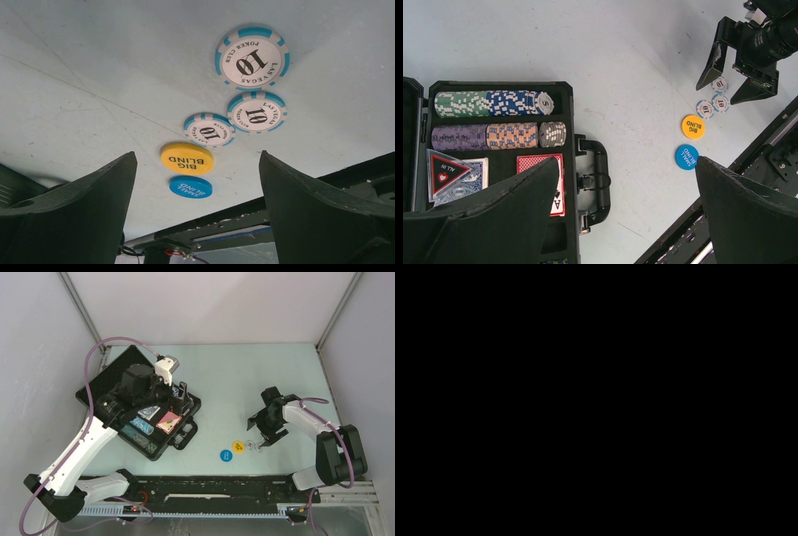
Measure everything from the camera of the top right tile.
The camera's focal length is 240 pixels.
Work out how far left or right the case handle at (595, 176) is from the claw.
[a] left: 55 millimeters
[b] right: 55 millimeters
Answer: [a] left: 55 millimeters
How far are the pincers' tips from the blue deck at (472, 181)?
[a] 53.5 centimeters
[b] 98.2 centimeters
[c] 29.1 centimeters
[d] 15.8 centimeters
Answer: [c] 29.1 centimeters
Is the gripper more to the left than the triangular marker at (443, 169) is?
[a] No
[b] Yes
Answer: [a] No
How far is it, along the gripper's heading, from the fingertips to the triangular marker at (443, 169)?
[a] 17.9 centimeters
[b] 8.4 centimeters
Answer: [b] 8.4 centimeters
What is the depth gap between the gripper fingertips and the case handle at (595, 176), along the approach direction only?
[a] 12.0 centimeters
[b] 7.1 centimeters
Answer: [a] 12.0 centimeters
